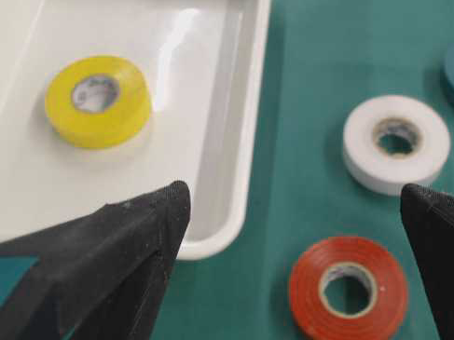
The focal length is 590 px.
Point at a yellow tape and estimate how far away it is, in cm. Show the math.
Location: (98, 102)
Edges: (49, 119), (146, 86)
Span in the image = sqrt((146 - 49)**2 + (119 - 86)**2) = 102 px
Real span ~ 7.3 cm
Depth = focal length * real span / span in the image = 590 * 7.3 / 102 = 42.2 cm
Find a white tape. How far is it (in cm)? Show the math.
Location: (396, 139)
Edges: (344, 145), (449, 145)
Span in the image = 449 - 344 = 105 px
Real span ~ 7.5 cm
Depth = focal length * real span / span in the image = 590 * 7.5 / 105 = 42.1 cm
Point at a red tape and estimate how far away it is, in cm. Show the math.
Location: (347, 335)
Edges: (290, 296), (406, 296)
Span in the image = 406 - 290 = 116 px
Real span ~ 7.2 cm
Depth = focal length * real span / span in the image = 590 * 7.2 / 116 = 36.6 cm
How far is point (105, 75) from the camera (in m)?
0.45
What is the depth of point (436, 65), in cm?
48.7
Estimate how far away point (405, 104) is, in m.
0.44
